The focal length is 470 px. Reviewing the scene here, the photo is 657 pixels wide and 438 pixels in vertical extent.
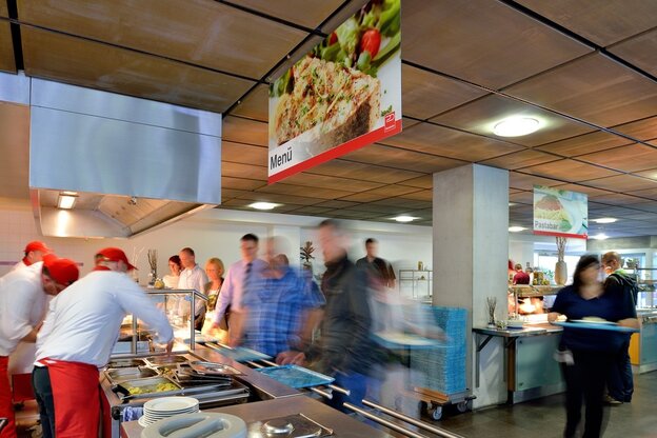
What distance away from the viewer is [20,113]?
2605 mm

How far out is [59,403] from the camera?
2.23 m

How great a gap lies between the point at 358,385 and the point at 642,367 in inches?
253

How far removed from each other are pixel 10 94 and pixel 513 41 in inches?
102

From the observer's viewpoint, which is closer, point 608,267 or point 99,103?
point 99,103

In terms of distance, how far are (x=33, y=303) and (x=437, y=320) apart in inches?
142

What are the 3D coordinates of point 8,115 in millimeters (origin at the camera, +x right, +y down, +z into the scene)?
(-1786, -580, 2621)

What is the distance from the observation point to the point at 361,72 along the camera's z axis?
5.73 feet

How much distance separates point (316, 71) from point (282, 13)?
0.27 m

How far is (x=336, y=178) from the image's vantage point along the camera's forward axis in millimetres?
5652

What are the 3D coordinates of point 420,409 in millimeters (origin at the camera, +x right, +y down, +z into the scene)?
(961, 1983, 4895)

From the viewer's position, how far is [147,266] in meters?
8.47

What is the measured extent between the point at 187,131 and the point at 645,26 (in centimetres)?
256

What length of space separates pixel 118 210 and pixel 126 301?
8.87 feet

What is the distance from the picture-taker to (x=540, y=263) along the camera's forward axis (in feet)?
51.4

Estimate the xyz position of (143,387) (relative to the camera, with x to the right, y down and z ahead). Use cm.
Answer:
(-88, 81, 224)

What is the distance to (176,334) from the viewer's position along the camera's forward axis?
12.7 feet

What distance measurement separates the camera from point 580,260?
3553 mm

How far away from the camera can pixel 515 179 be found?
568 centimetres

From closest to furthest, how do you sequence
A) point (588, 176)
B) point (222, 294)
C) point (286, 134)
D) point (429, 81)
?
point (286, 134) < point (429, 81) < point (222, 294) < point (588, 176)

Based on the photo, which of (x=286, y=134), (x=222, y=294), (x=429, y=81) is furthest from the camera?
(x=222, y=294)

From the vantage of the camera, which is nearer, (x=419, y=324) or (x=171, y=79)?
(x=171, y=79)

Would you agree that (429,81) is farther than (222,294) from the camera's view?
No
